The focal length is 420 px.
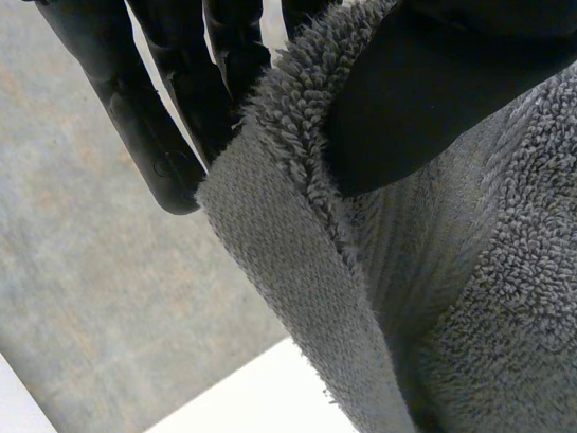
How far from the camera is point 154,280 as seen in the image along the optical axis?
0.70 metres

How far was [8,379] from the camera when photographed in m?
0.63

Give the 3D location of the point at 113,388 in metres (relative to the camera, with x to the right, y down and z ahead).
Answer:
(-0.288, 0.283, 0.691)

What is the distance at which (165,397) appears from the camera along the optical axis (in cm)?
71.0

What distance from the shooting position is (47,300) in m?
0.67

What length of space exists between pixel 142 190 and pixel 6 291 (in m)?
0.26

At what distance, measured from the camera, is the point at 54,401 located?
0.67 meters

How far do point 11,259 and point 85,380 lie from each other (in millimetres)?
226

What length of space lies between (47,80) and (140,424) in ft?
1.90

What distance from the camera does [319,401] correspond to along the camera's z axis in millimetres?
543

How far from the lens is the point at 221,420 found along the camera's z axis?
0.61 metres

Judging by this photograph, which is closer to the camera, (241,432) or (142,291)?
(241,432)

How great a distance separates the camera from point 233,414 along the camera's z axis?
614 millimetres

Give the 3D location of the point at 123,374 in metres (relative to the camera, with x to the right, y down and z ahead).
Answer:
(-0.273, 0.261, 0.694)

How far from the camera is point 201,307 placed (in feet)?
2.35

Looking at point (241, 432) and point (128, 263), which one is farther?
point (128, 263)

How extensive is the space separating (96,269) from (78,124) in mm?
235

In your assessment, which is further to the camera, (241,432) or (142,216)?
(142,216)

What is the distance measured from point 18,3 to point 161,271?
474 millimetres

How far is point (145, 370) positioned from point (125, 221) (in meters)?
0.25

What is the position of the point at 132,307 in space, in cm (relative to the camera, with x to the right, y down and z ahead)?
(-25.8, 15.1, 69.3)
